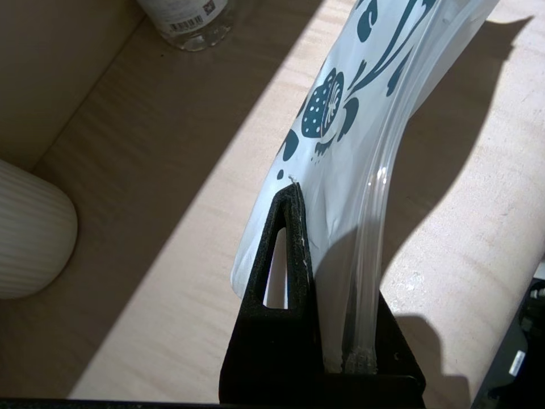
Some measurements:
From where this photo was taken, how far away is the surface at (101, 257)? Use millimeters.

265mm

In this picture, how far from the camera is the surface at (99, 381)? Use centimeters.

23.3cm

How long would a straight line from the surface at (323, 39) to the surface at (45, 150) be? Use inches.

9.8in

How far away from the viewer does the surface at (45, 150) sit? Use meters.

0.315m

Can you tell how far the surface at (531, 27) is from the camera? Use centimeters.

25.3cm

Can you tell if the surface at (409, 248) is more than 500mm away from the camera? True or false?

false

